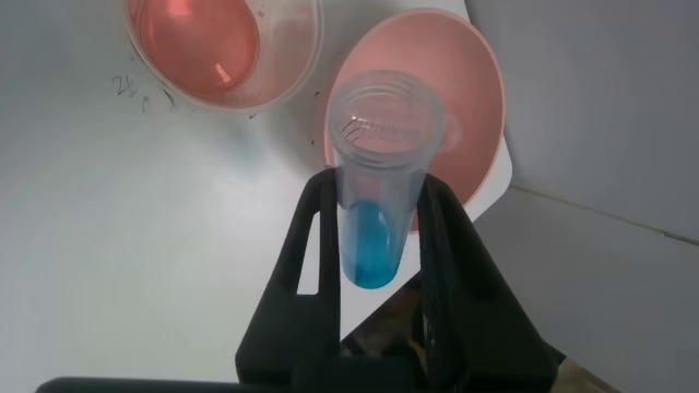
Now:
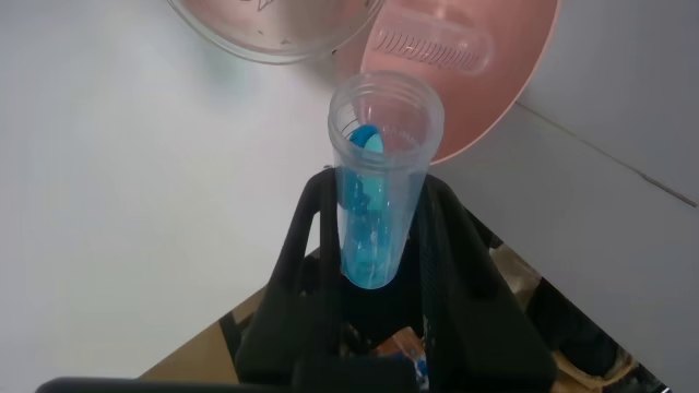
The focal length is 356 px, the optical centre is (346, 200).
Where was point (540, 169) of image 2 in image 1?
[562, 252]
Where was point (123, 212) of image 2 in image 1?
[129, 302]
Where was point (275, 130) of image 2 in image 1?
[272, 218]
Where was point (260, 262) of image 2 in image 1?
hidden
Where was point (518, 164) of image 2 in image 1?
[540, 251]
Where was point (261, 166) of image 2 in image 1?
[261, 255]
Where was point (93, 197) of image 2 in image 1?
[102, 285]
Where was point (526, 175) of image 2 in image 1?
[552, 262]
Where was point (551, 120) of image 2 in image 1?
[552, 197]
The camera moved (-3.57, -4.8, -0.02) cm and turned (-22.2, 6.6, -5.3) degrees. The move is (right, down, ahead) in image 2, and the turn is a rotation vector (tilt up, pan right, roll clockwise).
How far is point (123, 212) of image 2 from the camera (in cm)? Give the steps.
In image 1: (129, 302)
Lens distortion: small
With the camera's turn undone = (129, 302) rotated by (22.2, -6.6, 5.3) degrees = (72, 140)
Disparity in y = 140 - 212 = -72 px
Pixels from centre = 140 - 200 = -60 px
Depth = (focal length · move down - pixels from centre · move ahead) / disparity = (356 · (-4.8) - (-60) · (-0.02)) / (-72) = (-1708.8 - 1.2) / (-72) = -1710 / (-72) = 23.8 cm
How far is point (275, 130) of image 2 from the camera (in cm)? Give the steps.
In image 1: (272, 218)
Lens distortion: small
With the camera's turn undone = (272, 218) rotated by (22.2, -6.6, 5.3) degrees = (227, 64)
Disparity in y = 64 - 130 = -66 px
Pixels from centre = 64 - 200 = -136 px
Depth = (focal length · move down - pixels from centre · move ahead) / disparity = (356 · (-4.8) - (-136) · (-0.02)) / (-66) = (-1708.8 - 2.72) / (-66) = -1711.52 / (-66) = 25.9 cm
